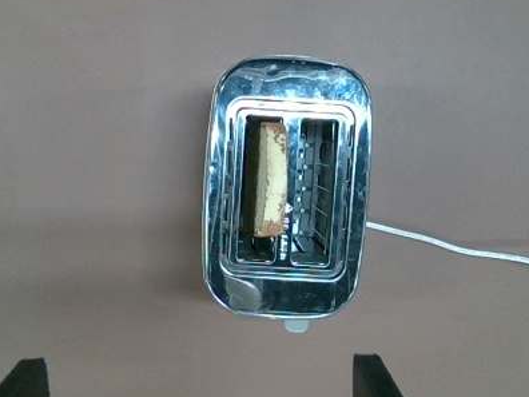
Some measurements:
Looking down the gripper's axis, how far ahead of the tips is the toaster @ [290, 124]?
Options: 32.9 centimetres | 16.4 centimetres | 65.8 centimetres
32.9 centimetres
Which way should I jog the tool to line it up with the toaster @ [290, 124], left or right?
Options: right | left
right
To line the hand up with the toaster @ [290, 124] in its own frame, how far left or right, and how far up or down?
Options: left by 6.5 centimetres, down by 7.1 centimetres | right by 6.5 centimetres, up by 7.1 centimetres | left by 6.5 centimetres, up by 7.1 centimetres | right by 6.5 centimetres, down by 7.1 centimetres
right by 6.5 centimetres, up by 7.1 centimetres
